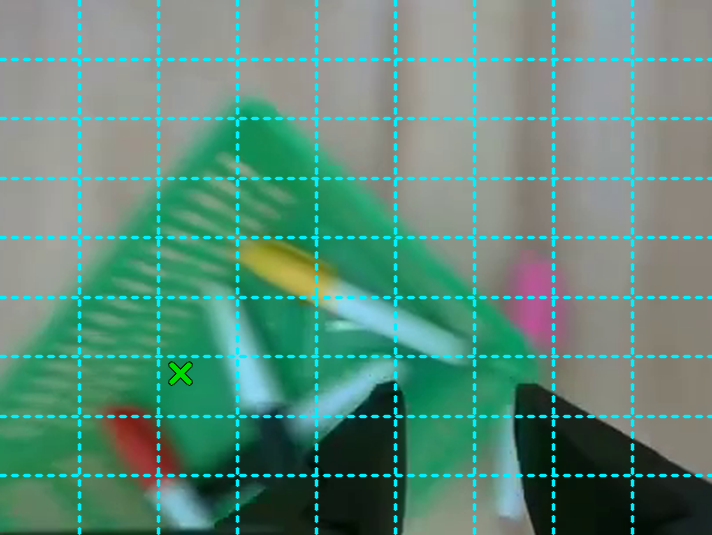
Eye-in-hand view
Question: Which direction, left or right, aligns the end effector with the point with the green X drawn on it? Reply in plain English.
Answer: I'd say left.

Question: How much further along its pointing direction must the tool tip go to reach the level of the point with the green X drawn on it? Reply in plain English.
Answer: I'd say 9.3 cm.

